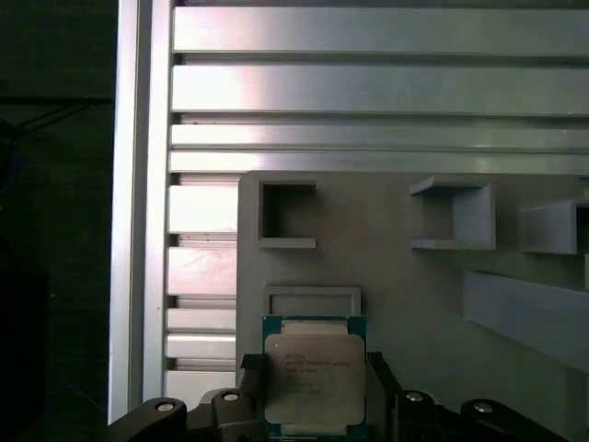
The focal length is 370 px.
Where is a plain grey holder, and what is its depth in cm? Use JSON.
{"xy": [458, 203], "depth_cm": 22.0}
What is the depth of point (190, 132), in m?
0.239
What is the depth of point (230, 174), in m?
0.239
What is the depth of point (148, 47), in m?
0.242
